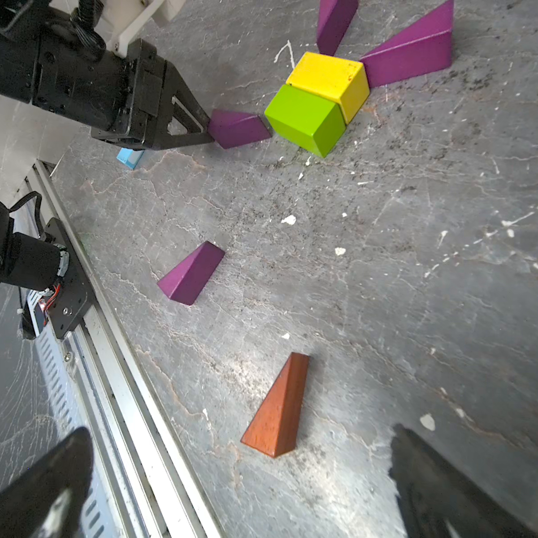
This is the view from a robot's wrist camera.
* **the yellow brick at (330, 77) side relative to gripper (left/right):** right
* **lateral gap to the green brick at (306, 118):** right by 1.7 inches
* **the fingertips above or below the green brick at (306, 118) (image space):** below
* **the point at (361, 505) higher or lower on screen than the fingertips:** lower
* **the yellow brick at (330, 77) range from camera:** 9.3 inches
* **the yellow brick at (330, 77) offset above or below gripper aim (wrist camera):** up by 4.3 inches
